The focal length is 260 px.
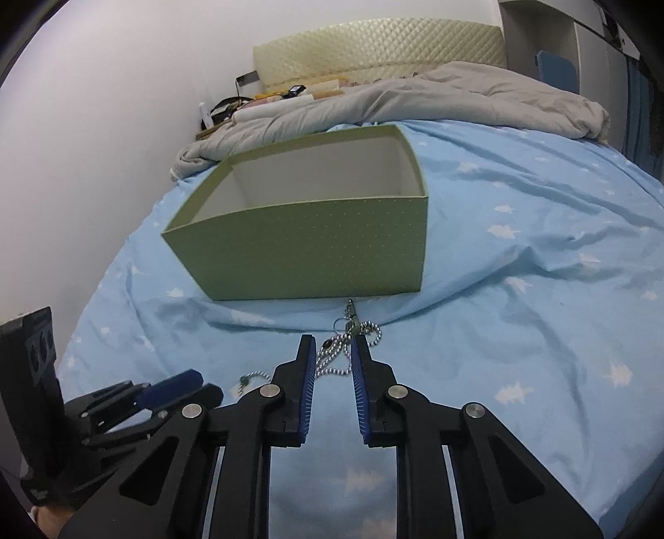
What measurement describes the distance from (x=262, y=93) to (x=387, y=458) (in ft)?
6.81

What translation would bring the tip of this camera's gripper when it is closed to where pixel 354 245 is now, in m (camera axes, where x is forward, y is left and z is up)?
(0.072, -0.018, 0.062)

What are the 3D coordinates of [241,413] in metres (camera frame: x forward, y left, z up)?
(0.066, 0.026, -0.041)

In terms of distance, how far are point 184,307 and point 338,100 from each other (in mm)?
677

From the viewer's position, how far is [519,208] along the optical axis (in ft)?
0.92

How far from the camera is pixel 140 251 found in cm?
44.6

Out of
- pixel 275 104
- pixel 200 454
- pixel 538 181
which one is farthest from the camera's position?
pixel 275 104

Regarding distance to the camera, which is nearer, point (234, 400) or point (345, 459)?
point (345, 459)

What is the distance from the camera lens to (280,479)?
14.0 centimetres

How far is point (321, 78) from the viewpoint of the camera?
133.5 centimetres

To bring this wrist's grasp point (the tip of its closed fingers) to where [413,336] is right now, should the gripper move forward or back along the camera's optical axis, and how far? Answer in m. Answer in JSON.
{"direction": "forward", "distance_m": 0.075}

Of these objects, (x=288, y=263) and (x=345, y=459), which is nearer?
(x=345, y=459)

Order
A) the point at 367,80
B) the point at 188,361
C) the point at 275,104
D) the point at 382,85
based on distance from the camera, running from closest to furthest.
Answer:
1. the point at 188,361
2. the point at 382,85
3. the point at 275,104
4. the point at 367,80

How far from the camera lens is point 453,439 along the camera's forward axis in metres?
0.06

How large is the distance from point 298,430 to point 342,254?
16.0 centimetres

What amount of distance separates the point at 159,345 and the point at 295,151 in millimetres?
305

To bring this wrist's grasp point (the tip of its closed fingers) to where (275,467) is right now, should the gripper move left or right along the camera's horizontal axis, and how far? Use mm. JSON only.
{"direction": "left", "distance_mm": 42}

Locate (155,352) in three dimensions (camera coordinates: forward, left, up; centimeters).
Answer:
(23.8, 20.3, -8.8)

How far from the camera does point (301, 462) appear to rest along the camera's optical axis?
0.489 feet

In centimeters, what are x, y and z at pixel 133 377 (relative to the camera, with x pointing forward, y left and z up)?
(22.1, 23.6, -12.1)

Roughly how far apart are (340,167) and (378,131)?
0.246 ft

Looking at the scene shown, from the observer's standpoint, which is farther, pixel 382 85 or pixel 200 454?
pixel 382 85

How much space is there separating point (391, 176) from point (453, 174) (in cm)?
12.1

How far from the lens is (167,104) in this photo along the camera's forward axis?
1058 millimetres

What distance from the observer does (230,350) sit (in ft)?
0.77

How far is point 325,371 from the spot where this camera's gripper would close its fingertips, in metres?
0.08

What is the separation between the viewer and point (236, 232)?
206 mm
